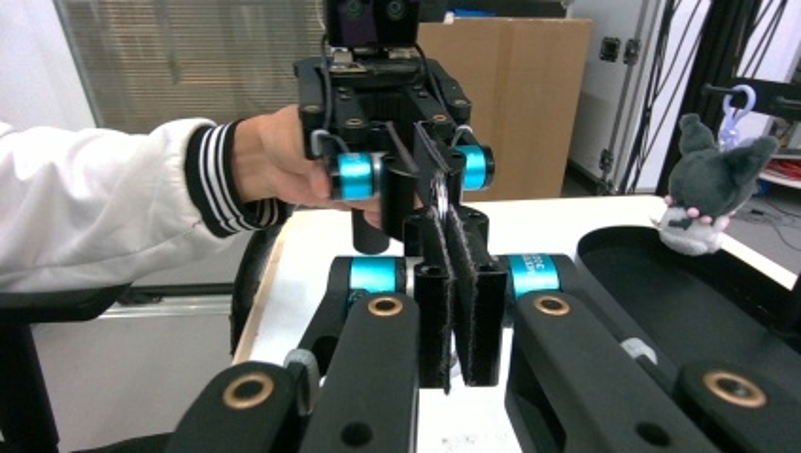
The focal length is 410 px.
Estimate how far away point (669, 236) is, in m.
0.408
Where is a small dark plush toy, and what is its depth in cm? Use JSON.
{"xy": [716, 174], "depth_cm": 36.4}
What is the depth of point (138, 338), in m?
1.300
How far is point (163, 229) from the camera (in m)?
0.319
